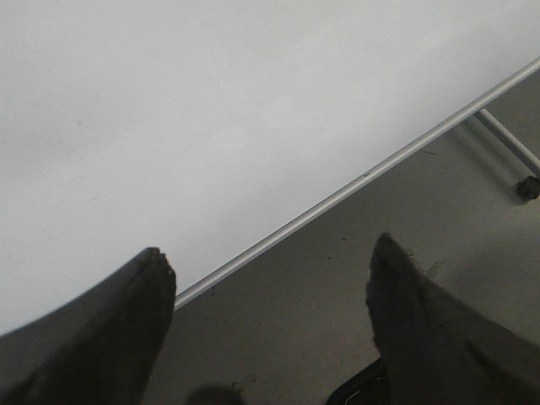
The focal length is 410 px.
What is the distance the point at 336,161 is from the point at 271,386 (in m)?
0.831

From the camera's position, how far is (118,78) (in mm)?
318

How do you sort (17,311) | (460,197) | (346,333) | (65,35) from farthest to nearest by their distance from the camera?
1. (460,197)
2. (346,333)
3. (17,311)
4. (65,35)

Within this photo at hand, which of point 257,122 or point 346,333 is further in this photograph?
point 346,333

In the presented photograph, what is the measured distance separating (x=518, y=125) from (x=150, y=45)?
1.300m

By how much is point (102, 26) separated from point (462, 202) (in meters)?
1.176

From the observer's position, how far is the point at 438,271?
1165mm

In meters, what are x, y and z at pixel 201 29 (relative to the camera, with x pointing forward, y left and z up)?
(0.331, 0.055, 0.122)

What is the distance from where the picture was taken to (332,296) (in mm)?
1156

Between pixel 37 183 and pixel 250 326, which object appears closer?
pixel 37 183

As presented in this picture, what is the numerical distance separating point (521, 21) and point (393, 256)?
1.717 feet

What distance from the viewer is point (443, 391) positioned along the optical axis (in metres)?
0.070

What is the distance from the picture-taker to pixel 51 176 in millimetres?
329

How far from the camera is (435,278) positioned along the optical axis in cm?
115.9

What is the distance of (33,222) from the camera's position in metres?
0.340

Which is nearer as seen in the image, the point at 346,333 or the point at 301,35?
the point at 301,35

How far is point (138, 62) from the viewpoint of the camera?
12.59 inches

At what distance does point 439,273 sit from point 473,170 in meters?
0.345

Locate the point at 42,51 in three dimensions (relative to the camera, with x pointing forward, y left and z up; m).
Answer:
(0.287, 0.157, 0.091)

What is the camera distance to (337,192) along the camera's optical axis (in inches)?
19.58

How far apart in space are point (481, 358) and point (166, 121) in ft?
1.059

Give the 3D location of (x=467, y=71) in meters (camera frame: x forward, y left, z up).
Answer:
(0.494, -0.234, 0.133)

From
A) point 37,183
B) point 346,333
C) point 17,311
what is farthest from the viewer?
point 346,333
